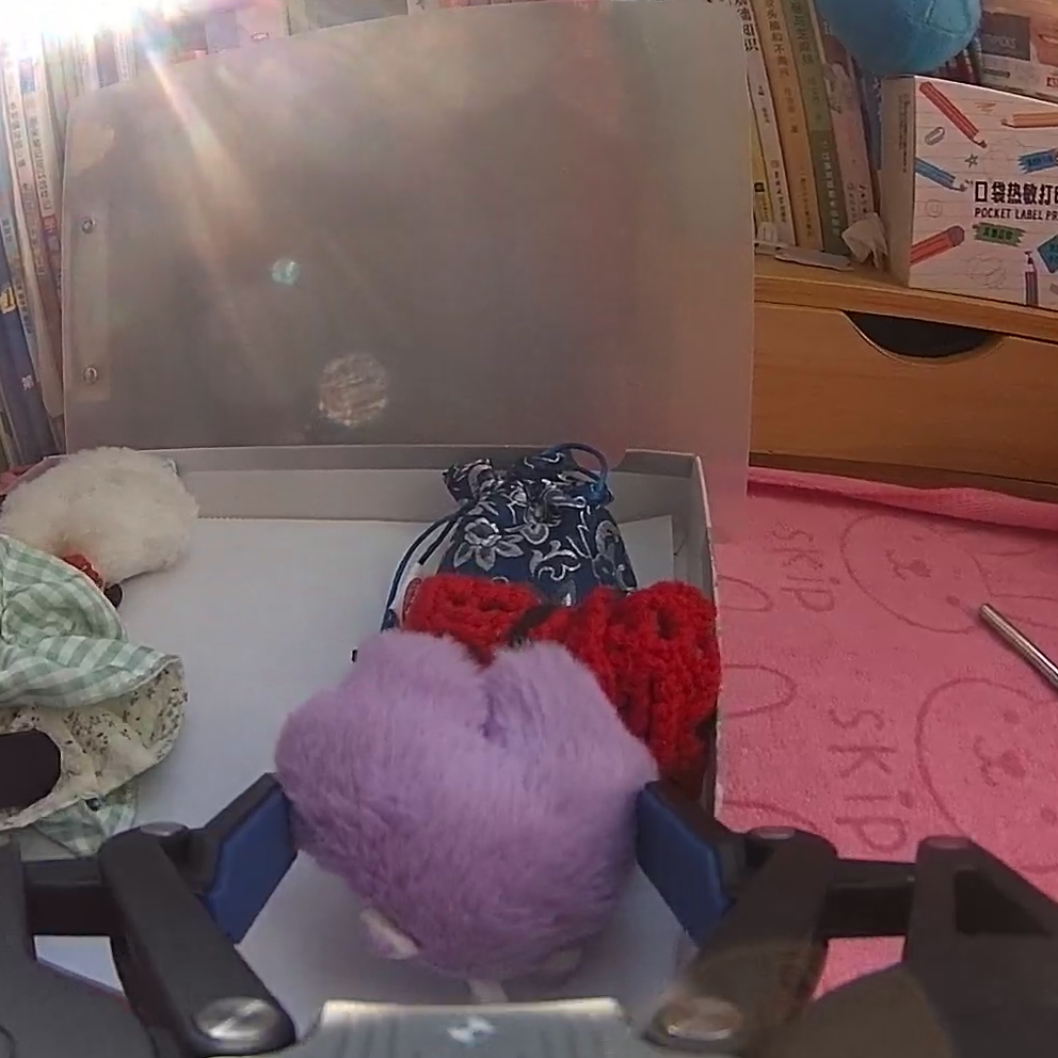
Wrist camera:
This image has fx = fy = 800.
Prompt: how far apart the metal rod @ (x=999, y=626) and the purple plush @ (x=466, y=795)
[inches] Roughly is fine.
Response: Approx. 9 in

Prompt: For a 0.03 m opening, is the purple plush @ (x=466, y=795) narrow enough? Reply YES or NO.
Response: NO

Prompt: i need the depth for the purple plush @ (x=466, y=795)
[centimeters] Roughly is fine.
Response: Approx. 12 cm

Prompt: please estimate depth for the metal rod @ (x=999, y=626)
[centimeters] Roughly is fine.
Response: Approx. 24 cm

